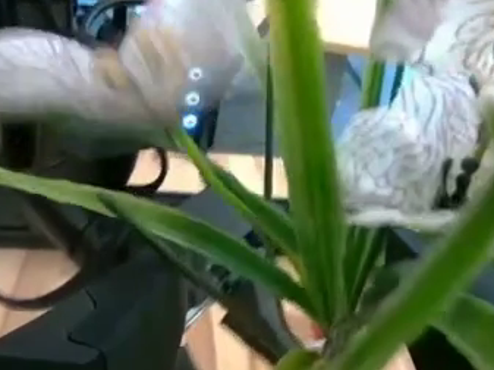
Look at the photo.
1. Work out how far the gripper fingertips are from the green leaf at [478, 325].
0.045 m.
